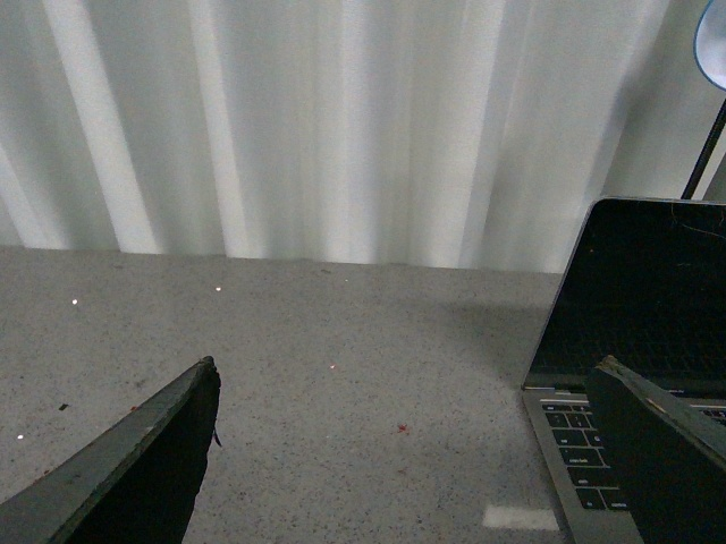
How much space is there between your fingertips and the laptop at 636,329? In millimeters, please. Something like 362 mm.
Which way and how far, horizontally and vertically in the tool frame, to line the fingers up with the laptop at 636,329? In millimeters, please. You'd move 226 mm right and 160 mm down.
